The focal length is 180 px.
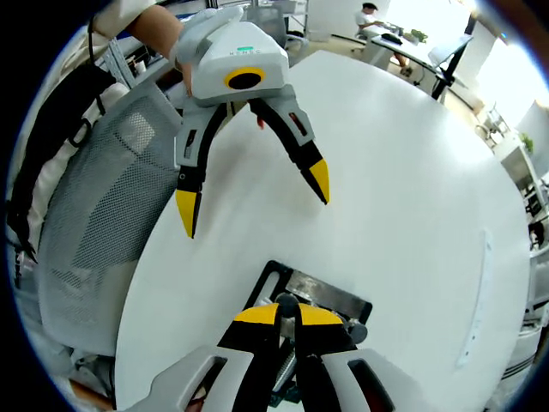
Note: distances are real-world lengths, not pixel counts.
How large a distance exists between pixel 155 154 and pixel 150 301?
0.225 metres

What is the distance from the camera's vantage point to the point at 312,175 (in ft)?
0.595

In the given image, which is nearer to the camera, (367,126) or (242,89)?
(242,89)

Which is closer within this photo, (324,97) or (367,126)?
(367,126)

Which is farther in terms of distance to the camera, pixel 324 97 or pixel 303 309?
pixel 324 97

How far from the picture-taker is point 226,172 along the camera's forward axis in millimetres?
248

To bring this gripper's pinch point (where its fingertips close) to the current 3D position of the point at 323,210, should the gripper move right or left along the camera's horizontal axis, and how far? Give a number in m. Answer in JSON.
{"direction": "right", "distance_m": 0.048}

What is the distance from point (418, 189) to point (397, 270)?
14.4 centimetres

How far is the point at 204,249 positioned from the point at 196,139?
13.5cm

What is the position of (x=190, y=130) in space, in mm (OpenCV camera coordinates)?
(-82, -77, 135)

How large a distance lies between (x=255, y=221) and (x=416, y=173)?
0.922ft

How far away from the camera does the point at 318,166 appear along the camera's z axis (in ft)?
0.586

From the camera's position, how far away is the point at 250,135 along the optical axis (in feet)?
0.885

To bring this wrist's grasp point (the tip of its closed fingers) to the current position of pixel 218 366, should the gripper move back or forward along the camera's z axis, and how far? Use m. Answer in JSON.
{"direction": "back", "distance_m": 0.079}

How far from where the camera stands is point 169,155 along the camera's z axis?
0.806 feet

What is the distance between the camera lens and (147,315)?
18.0 centimetres

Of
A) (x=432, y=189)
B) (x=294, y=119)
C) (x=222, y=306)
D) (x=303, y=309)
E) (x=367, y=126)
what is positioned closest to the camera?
(x=303, y=309)

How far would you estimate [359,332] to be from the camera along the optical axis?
122mm

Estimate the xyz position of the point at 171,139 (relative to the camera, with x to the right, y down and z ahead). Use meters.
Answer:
(-0.173, -0.121, 0.228)

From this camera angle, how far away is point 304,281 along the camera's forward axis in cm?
15.9

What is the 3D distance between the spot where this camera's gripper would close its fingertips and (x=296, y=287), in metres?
0.032

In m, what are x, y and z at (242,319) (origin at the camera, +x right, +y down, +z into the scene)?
(-0.020, 0.051, 0.079)

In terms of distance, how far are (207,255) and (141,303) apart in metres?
0.142

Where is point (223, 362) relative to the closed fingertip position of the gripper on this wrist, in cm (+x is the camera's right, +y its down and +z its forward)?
(-2.5, -0.9, -7.8)

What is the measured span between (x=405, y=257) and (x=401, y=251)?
0.035 ft

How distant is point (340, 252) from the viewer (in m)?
0.211

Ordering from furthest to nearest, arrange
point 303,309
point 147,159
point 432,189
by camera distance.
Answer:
1. point 432,189
2. point 147,159
3. point 303,309
